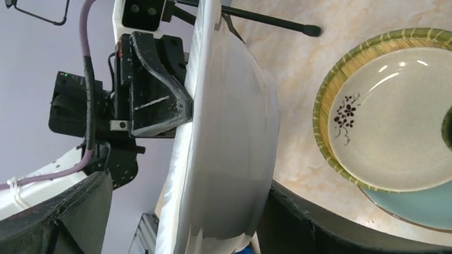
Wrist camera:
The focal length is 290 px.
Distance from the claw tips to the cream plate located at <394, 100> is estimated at 299 mm.
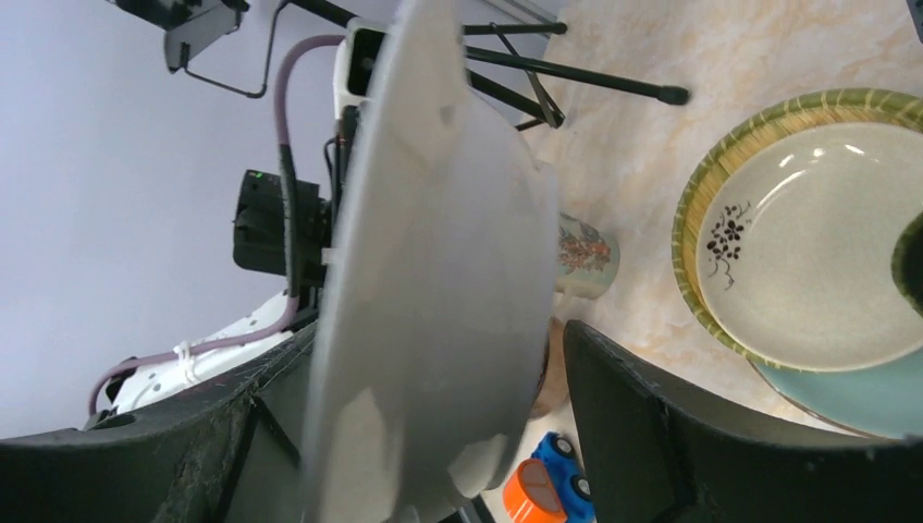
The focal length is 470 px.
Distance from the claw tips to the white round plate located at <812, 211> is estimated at 282 mm.
